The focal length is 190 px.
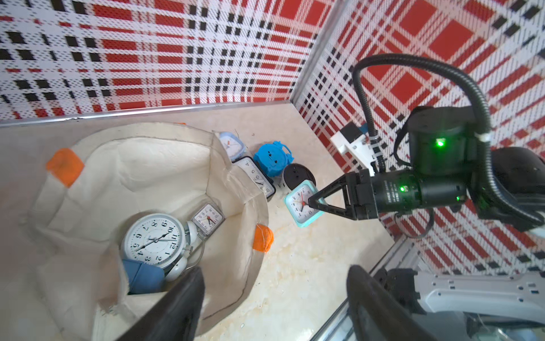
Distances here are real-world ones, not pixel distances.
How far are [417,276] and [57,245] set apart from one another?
623 mm

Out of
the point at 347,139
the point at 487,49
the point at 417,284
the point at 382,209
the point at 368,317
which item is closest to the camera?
the point at 368,317

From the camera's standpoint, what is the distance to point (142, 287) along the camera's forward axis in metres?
0.304

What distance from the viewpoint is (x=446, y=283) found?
0.386m

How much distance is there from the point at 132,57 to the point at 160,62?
0.218 ft

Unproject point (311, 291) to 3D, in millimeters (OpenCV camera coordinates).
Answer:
(92, 292, 483)

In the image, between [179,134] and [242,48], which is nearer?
[179,134]

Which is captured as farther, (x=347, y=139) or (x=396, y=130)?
(x=396, y=130)

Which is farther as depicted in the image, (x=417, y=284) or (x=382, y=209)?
(x=417, y=284)

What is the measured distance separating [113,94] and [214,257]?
0.530m

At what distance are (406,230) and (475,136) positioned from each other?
25.46 inches

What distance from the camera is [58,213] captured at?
0.229 meters

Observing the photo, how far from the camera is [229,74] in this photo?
2.356ft

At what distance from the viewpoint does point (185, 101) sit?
2.315ft

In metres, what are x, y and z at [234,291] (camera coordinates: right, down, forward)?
(-0.063, 0.181, 0.301)

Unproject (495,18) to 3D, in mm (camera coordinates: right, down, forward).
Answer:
(521, -333, 450)

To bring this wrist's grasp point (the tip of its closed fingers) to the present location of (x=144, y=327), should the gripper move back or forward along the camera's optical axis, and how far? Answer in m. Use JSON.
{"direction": "back", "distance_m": 0.036}

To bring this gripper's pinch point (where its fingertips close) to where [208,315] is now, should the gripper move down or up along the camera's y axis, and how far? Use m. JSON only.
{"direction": "down", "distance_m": 0.152}

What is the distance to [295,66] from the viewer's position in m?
0.856

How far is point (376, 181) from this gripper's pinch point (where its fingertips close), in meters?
0.236

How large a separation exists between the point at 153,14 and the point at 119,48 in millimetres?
117

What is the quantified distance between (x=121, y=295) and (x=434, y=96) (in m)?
0.813

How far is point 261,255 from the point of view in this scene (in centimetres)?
30.4

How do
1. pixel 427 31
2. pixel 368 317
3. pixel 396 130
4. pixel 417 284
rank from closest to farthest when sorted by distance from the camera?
pixel 368 317, pixel 417 284, pixel 427 31, pixel 396 130

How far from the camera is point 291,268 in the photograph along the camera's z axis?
498 mm

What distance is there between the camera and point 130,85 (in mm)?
562

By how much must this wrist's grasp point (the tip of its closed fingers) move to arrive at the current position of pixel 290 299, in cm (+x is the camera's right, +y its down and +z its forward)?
(3.6, 24.2, 36.2)
